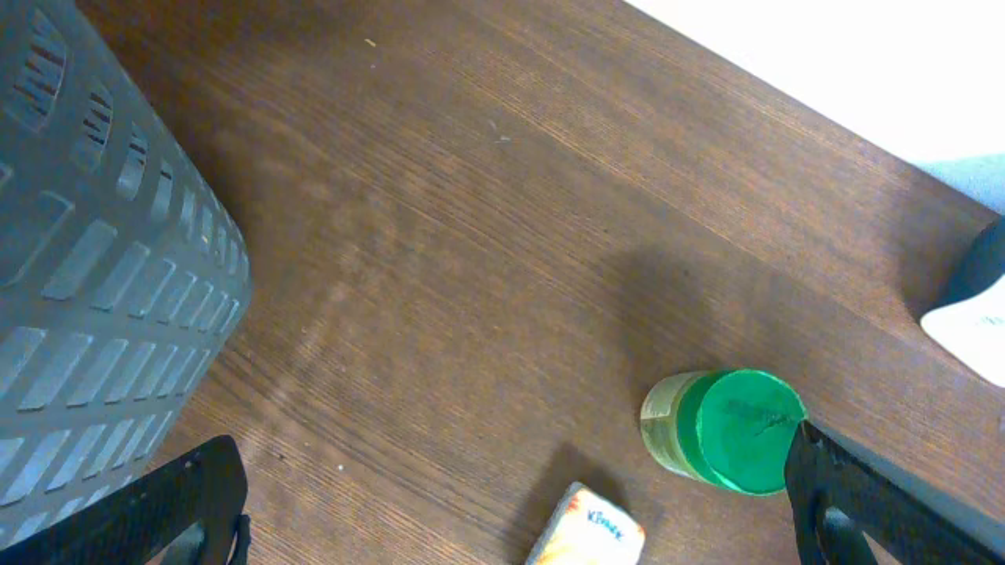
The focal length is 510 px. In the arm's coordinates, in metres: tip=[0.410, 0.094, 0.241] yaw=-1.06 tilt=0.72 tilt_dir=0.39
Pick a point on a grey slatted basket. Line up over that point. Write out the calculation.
Grey slatted basket: pixel (127, 283)
Where the gripper would land: (458, 429)
Error right in the image ≈ -0.128 m
Error up in the image ≈ 0.054 m
Image right, in the arm's axes = (cos(yaw), sin(yaw)) = (cos(-1.06), sin(-1.06)) = (0.489, -0.872)
Image up, in the arm's axes = (-sin(yaw), cos(yaw)) = (0.872, 0.489)
Move = error right * image right + error up * image up = -0.128 * (0.489, -0.872) + 0.054 * (0.872, 0.489) = (-0.016, 0.138) m
New position = tip + move = (0.410, 0.094) + (-0.016, 0.138) = (0.394, 0.232) m
Distance to move = sqrt((-0.016)^2 + 0.138^2) = 0.139 m
Lined up already (within 0.02 m)? 0.139 >= 0.02, so no
